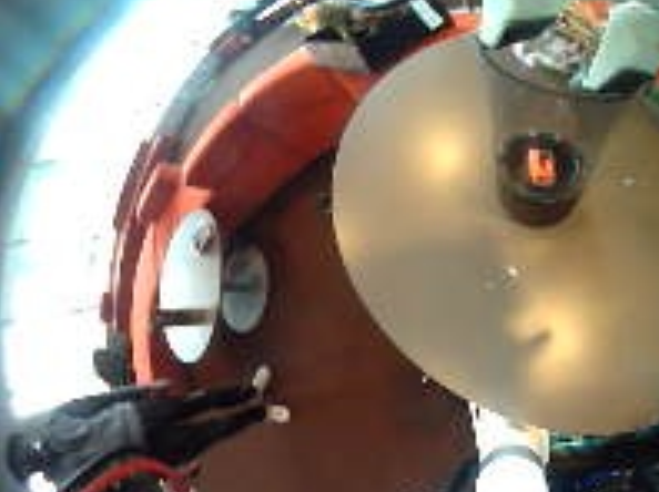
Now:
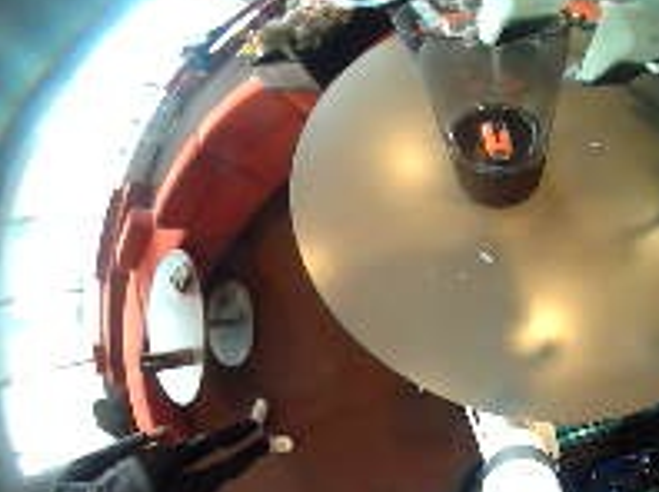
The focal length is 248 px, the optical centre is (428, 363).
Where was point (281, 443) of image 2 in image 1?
[278, 413]
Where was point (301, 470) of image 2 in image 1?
[294, 443]
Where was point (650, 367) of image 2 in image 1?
[645, 393]
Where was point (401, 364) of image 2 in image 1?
[419, 353]
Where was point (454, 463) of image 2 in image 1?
[451, 455]
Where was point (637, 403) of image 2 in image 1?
[627, 425]
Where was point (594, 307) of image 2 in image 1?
[602, 330]
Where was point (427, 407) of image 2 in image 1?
[430, 398]
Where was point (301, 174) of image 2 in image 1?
[345, 157]
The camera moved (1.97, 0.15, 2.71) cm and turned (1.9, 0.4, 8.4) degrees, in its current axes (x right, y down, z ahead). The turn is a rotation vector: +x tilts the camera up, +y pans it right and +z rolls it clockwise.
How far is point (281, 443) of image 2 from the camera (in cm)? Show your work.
Same point in image 1: (278, 413)
Lens distortion: too large to triangulate
Depth ≈ 136.2 cm
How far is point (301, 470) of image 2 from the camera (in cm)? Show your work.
Same point in image 1: (294, 443)
Lens distortion: too large to triangulate
Depth ≈ 148.6 cm
